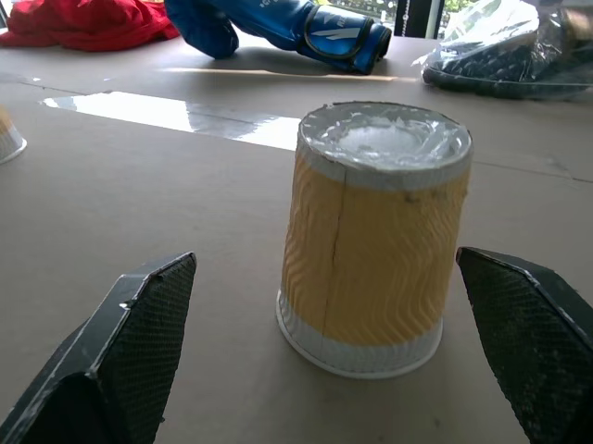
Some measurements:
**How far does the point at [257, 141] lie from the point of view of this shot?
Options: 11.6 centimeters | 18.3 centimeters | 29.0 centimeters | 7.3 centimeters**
29.0 centimeters

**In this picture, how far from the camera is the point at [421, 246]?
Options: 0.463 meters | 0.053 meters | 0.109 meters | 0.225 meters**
0.109 meters

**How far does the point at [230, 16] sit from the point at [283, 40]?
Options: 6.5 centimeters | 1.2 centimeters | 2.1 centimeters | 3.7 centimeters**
6.5 centimeters

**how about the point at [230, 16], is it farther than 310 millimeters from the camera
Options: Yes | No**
Yes

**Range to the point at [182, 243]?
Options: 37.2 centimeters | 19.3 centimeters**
19.3 centimeters

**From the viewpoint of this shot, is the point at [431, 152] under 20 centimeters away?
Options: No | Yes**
Yes

